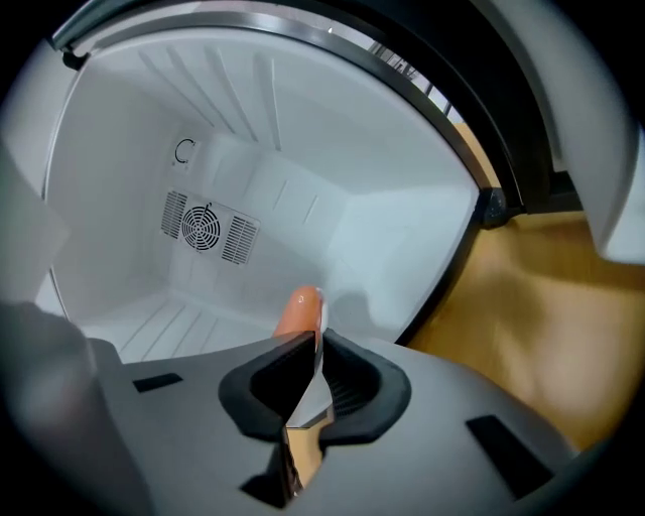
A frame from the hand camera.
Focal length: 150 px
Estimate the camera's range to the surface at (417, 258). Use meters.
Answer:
Around 0.119 meters.
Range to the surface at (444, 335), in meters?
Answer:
About 0.111 meters.
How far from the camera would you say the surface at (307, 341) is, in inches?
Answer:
Estimated at 3.6 inches.
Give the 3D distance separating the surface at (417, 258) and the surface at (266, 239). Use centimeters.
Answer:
Around 24.5 centimeters, point to point.
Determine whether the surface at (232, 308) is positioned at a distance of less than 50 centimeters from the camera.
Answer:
Yes.
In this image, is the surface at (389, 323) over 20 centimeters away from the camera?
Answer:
No.
